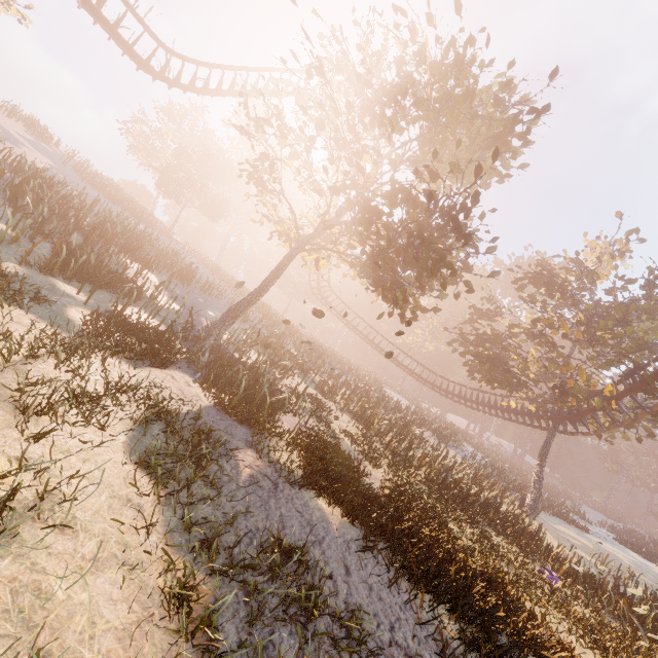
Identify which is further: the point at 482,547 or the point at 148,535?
the point at 482,547

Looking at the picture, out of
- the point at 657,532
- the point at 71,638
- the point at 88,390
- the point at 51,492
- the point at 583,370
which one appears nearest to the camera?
the point at 71,638

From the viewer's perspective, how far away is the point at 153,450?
5.14m

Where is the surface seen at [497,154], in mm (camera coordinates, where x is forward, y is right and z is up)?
(8586, 4387, 4548)

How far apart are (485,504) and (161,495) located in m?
16.3

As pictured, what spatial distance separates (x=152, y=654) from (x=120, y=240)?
1858 cm

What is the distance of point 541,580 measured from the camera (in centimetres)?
1214

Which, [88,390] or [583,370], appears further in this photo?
[583,370]

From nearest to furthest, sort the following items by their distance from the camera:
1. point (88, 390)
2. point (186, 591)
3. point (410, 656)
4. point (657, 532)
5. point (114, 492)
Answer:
point (186, 591)
point (114, 492)
point (410, 656)
point (88, 390)
point (657, 532)

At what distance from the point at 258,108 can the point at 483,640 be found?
6024 cm

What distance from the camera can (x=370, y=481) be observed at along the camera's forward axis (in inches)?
415

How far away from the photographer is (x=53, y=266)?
30.5 feet

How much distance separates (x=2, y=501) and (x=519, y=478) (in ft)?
174

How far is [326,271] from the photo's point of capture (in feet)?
162

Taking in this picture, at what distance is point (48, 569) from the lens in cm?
301

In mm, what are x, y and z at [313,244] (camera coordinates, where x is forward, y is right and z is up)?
(13742, -666, 3543)

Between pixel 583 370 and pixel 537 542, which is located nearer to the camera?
pixel 537 542

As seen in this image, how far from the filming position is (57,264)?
9.41 m

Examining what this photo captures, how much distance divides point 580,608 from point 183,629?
50.1 ft

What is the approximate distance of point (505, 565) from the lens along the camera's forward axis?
36.8 ft

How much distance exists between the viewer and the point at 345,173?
11016 millimetres

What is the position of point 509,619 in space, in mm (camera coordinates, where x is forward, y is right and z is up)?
(7207, 3953, -6362)

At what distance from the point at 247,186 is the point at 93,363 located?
46.9 m
